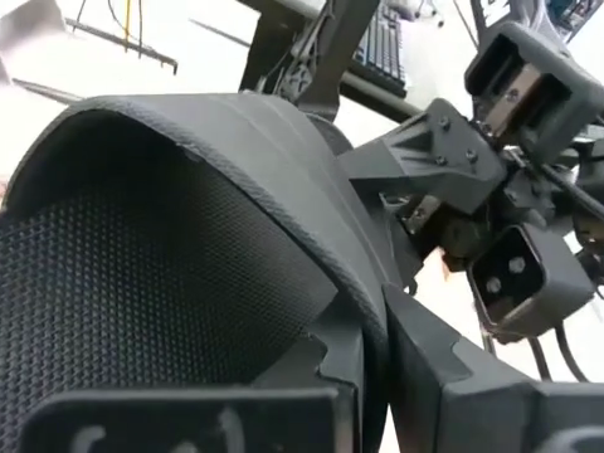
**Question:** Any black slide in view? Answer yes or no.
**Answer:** yes

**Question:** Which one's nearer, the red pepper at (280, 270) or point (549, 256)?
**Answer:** no red pepper visible

